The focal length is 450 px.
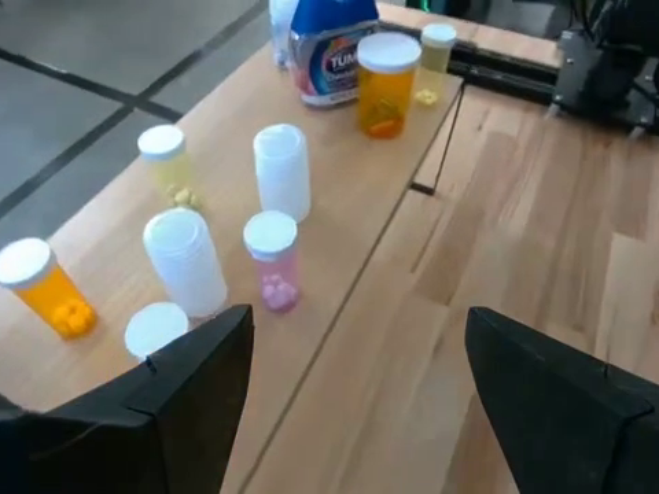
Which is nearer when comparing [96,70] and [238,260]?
[238,260]

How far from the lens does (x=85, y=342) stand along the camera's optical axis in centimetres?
24.9

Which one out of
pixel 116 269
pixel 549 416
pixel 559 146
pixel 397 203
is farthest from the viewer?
pixel 559 146

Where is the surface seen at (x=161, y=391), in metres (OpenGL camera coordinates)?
(-0.024, -0.021, -0.064)

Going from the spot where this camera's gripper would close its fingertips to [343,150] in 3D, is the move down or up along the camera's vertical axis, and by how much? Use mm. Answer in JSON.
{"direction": "up", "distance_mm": 95}

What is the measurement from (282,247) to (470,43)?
61.4cm

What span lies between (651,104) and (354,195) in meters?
0.498

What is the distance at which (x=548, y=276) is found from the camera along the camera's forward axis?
1.470ft

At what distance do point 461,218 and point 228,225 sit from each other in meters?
0.292

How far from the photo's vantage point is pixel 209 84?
2104 mm

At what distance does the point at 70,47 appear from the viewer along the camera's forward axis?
7.562 feet

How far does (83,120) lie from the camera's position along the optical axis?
6.378ft

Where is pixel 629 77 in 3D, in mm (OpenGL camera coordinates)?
(379, 214, -559)

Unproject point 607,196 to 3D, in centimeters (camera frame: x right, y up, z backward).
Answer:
(32.5, 5.8, -51.7)

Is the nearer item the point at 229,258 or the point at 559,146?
the point at 229,258

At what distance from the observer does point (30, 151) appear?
5.967 feet

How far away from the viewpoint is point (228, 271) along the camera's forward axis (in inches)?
10.92

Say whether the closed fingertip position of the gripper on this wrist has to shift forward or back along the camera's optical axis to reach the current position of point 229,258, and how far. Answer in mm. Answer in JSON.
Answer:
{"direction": "forward", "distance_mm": 174}

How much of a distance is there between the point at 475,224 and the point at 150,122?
1.794 meters

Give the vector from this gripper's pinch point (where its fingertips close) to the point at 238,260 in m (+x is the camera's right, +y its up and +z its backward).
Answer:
(-0.068, 0.012, -0.173)

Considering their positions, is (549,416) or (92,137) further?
(92,137)

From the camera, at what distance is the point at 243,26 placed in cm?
244.0

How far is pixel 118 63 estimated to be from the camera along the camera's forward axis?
2.218 metres

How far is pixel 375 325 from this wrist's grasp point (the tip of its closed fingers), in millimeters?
313

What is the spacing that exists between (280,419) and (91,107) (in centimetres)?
218.5

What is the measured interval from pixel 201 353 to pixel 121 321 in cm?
20.6

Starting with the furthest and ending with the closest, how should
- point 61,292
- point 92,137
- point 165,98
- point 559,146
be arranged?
point 165,98, point 92,137, point 559,146, point 61,292
